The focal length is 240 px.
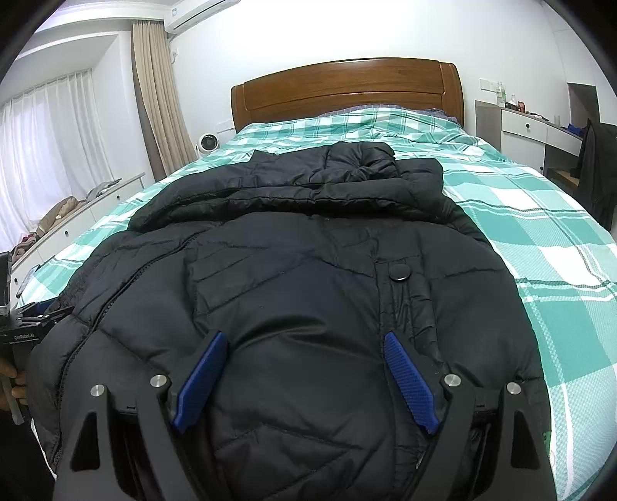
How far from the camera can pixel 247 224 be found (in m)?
0.214

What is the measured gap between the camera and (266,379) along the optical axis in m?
0.093

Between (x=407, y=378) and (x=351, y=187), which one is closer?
(x=407, y=378)

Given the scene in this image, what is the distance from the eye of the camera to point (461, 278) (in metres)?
0.125

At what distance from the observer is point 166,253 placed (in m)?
0.186

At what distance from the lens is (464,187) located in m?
0.325

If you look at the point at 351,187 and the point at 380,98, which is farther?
the point at 380,98

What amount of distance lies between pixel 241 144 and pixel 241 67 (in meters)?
1.000

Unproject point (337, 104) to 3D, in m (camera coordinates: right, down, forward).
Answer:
(0.245, -1.161, 1.416)

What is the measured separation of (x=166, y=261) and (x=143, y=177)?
8.032ft

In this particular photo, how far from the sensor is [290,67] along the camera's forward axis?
1.415 metres

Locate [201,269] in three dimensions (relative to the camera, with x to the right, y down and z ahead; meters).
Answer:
(-0.073, 0.003, 0.161)

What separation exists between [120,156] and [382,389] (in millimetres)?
2615

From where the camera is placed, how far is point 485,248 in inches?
5.46

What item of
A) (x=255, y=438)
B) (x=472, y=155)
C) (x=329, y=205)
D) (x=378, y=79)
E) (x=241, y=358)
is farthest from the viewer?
(x=378, y=79)

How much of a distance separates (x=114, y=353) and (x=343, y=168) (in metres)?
0.292

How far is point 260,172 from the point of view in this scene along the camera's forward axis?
0.302 meters

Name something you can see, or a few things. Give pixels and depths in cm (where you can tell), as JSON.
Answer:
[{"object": "chair", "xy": [597, 168]}, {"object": "wooden headboard", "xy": [347, 88], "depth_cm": 133.3}, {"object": "jacket", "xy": [292, 277], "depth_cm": 14.7}, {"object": "desk", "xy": [532, 126]}, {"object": "small white fan", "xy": [207, 144], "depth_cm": 197.2}]
